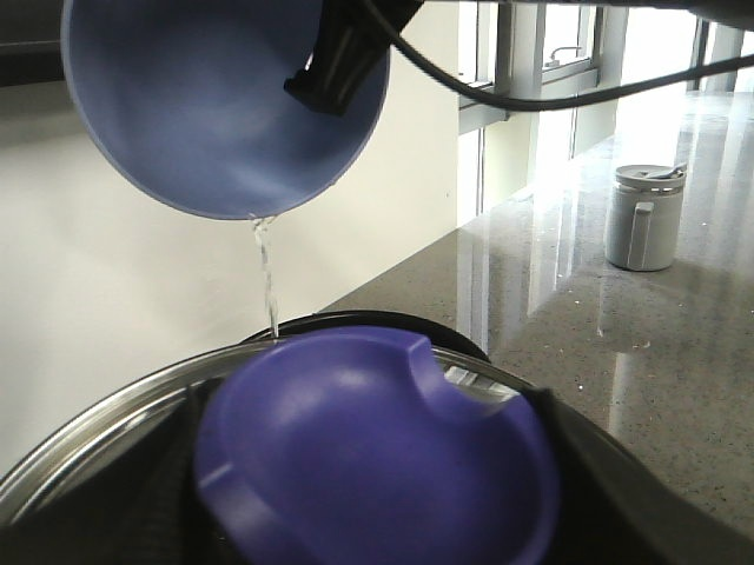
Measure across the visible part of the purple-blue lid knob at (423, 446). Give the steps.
Real span ≈ 5.2 cm
Edge pixels: (197, 446), (548, 446)
Span in the image = 548 - 197 = 351 px
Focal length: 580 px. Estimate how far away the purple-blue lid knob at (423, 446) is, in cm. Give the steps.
Depth = focal length * real span / span in the image = 580 * 5.2 / 351 = 8.6 cm
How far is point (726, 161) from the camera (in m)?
1.246
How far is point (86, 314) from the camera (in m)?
0.463
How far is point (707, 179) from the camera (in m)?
1.125
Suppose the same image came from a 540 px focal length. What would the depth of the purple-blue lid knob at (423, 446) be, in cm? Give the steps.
Depth = focal length * real span / span in the image = 540 * 5.2 / 351 = 8.0 cm
